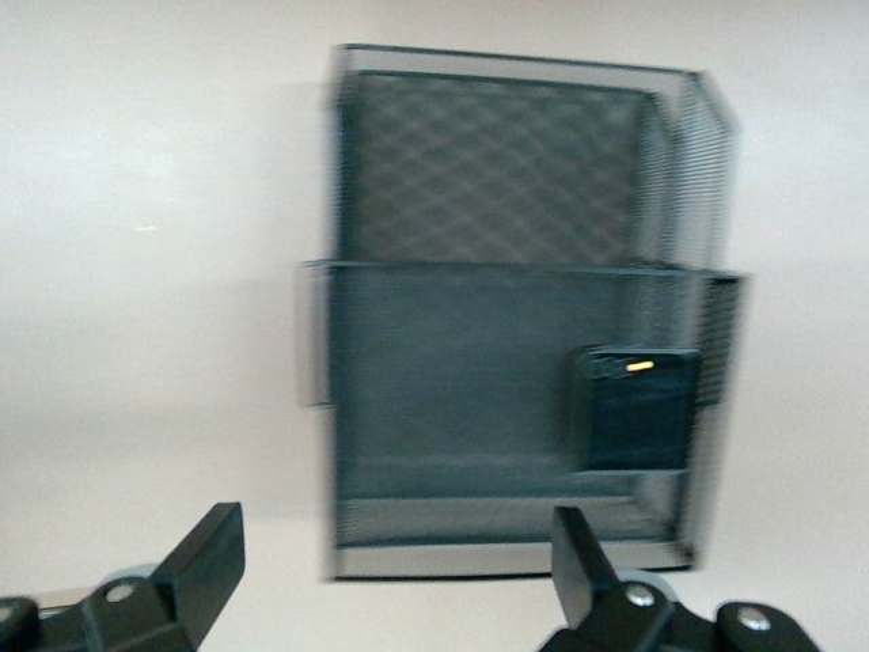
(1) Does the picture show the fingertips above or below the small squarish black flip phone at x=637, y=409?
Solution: below
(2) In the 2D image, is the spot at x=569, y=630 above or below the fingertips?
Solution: below
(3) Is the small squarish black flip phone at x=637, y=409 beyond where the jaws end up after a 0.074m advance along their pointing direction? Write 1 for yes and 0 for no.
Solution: 1
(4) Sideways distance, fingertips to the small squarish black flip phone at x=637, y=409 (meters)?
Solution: right: 0.140m
